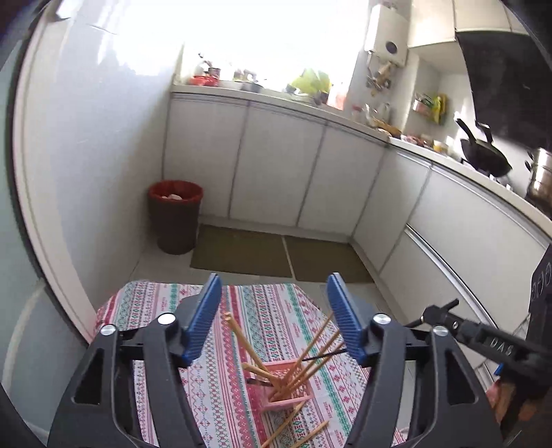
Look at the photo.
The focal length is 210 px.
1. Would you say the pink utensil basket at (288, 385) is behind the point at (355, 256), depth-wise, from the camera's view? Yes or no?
no
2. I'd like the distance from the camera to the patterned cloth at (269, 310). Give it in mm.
It's about 489mm away.
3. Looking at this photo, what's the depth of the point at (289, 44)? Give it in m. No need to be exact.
1.20m, roughly.
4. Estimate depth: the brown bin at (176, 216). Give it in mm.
It's about 837mm away.
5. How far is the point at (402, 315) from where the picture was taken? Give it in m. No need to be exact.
Estimated at 0.79m.
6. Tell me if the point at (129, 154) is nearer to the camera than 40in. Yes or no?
yes
